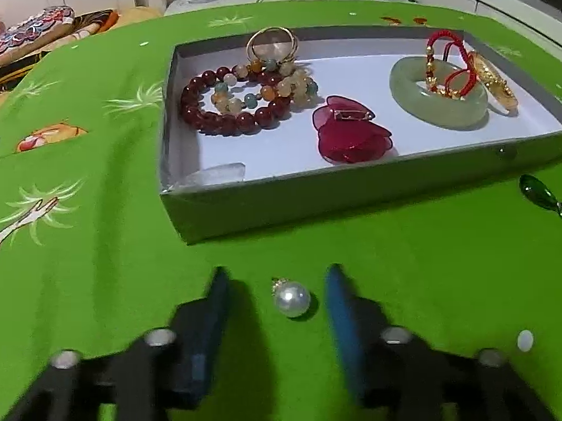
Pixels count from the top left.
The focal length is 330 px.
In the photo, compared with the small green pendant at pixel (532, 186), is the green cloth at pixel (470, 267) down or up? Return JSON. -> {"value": "down"}
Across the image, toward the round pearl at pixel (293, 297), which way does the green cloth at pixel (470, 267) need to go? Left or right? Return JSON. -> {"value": "left"}
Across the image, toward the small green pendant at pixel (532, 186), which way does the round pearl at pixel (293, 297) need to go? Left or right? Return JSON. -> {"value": "right"}
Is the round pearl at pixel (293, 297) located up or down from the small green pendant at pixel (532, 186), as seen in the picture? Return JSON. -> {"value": "down"}
